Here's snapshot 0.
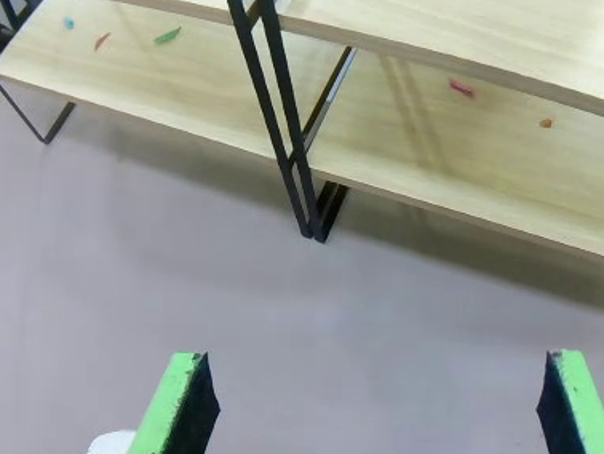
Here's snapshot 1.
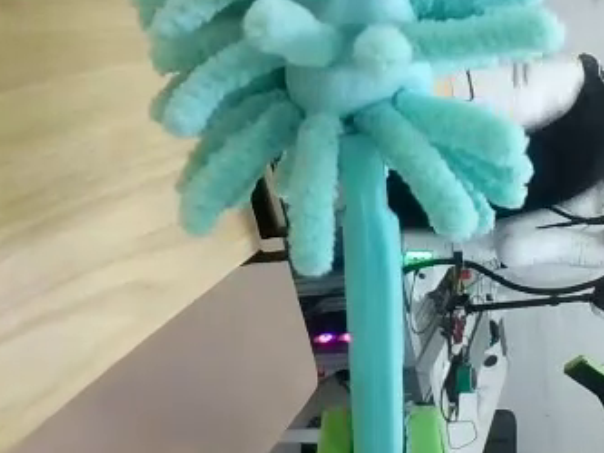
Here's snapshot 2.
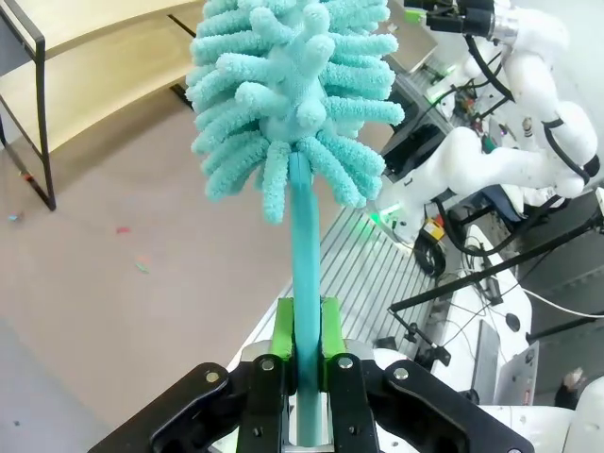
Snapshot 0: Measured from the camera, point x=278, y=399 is 574mm away.
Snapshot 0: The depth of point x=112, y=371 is 609mm.
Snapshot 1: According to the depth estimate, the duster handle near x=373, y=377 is 114mm from the camera.
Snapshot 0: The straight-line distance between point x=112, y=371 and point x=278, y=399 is 191mm.
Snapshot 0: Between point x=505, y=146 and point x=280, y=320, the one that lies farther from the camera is point x=280, y=320.
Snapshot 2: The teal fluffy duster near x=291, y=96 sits 102mm from the camera.
